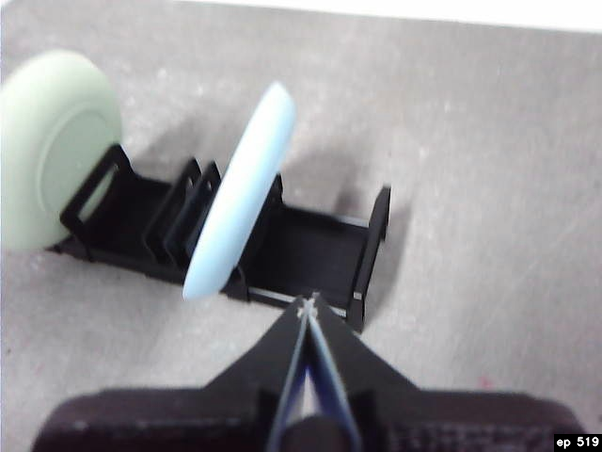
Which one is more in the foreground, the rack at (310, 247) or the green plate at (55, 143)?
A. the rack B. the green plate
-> B
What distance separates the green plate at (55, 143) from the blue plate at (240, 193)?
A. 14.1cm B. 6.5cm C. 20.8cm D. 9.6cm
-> C
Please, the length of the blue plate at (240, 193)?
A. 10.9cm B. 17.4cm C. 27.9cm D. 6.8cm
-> B
